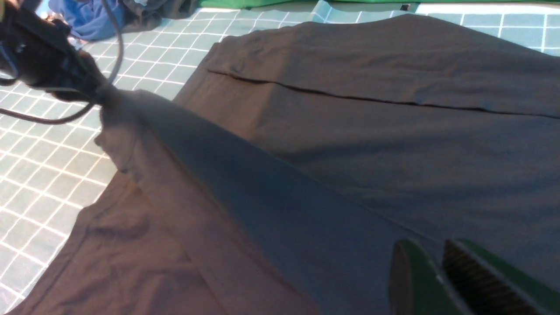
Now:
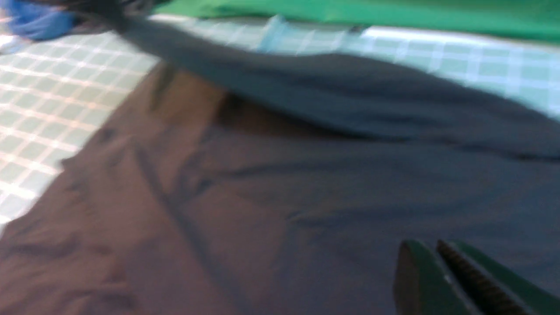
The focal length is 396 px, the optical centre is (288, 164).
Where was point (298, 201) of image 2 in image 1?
[359, 180]
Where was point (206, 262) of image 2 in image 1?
[271, 241]
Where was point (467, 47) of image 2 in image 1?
[528, 15]
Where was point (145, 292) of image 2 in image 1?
[215, 269]
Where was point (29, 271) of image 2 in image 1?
[106, 252]
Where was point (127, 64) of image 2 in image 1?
[180, 56]
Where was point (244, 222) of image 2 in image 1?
[306, 202]
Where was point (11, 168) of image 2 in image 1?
[81, 159]
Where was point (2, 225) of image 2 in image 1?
[78, 212]
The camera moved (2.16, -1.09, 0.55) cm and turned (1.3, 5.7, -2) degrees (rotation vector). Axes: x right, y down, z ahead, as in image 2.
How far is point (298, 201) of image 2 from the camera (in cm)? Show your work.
Match in image 1: (359, 180)
Lens distortion: small
Without the rotation = (359, 180) rotated by (-1.3, -5.7, 2) degrees = (318, 191)
Parallax in x = 318 - 298 = 20 px
Pixels from centre = 318 - 288 = 30 px
Depth = (focal length * move right - pixels from centre * move ahead) / parallax = (396 * 2.16 - 30 * 0.55) / 20 = (855.36 - 16.5) / 20 = 838.86 / 20 = 41.9 cm
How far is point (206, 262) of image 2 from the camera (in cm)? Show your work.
Match in image 1: (271, 241)
Lens distortion: small
Without the rotation = (271, 241) rotated by (-1.3, -5.7, 2) degrees = (228, 250)
Parallax in x = 228 - 206 = 22 px
Pixels from centre = 228 - 288 = -60 px
Depth = (focal length * move right - pixels from centre * move ahead) / parallax = (396 * 2.16 - (-60) * 0.55) / 22 = (855.36 - (-33)) / 22 = 888.36 / 22 = 40.4 cm
